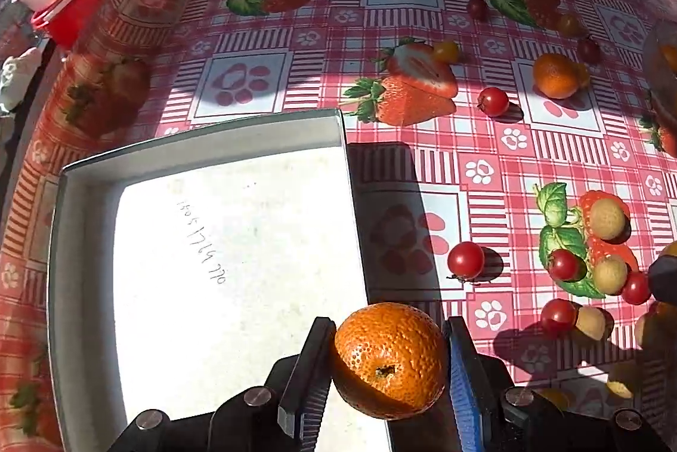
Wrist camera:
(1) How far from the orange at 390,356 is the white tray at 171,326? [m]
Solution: About 0.166 m
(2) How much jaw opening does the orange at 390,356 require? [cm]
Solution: About 3.3 cm
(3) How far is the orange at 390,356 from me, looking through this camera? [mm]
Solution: About 96 mm
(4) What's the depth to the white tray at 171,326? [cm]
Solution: About 19.2 cm
